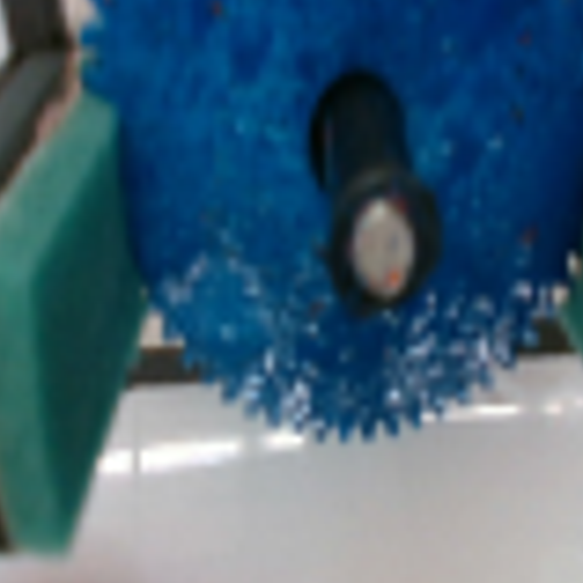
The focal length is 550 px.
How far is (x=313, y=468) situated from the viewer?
1.131ft

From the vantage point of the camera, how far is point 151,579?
38.3 cm

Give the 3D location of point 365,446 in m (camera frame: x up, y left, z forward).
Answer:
(-0.097, -0.046, 0.336)

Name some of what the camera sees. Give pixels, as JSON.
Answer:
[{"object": "blue gear", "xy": [298, 210]}]

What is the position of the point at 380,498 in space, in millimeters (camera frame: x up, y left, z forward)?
(-137, -59, 349)

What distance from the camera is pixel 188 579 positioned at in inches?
15.03

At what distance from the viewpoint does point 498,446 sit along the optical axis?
335mm

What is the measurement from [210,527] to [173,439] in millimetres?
75

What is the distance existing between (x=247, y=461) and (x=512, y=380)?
0.176 meters

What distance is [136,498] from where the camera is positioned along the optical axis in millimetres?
362

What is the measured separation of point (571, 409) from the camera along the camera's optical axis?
33.2 centimetres

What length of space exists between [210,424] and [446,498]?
0.540 ft

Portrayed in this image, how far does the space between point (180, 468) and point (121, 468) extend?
0.140 ft

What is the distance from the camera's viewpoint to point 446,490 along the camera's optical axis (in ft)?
1.134

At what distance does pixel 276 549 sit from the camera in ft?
1.213
